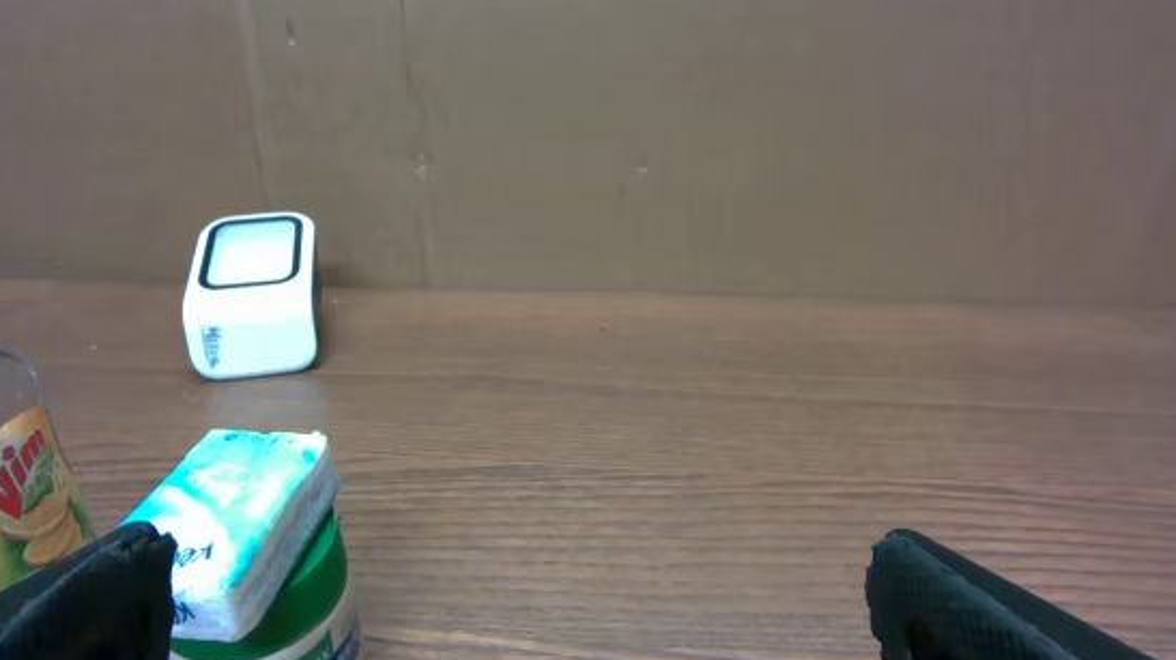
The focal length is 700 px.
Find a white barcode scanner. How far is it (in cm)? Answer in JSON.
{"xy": [250, 308], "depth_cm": 49.1}
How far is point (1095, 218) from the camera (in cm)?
55.0
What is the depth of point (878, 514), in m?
0.366
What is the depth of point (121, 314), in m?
0.619
